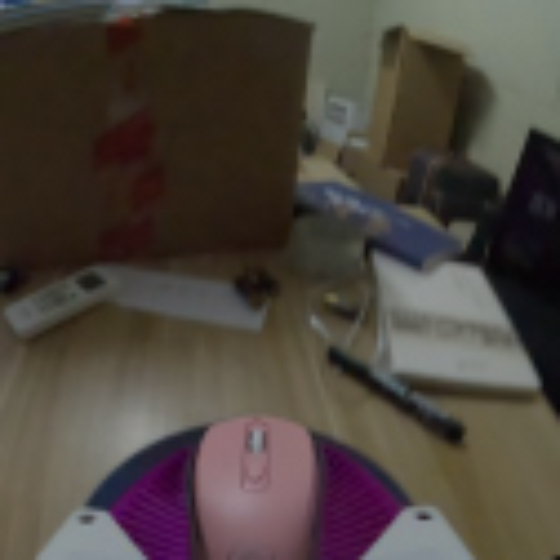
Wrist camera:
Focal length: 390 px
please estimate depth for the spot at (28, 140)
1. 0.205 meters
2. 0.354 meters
2

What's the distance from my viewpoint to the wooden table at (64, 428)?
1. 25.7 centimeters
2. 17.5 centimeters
1

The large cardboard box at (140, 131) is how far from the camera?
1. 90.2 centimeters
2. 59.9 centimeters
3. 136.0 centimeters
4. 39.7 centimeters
4

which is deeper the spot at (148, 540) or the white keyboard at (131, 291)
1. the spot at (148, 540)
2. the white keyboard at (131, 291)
2

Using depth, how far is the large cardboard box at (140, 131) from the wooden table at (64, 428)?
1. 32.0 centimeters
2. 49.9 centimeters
1

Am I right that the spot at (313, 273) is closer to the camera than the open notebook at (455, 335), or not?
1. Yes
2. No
2

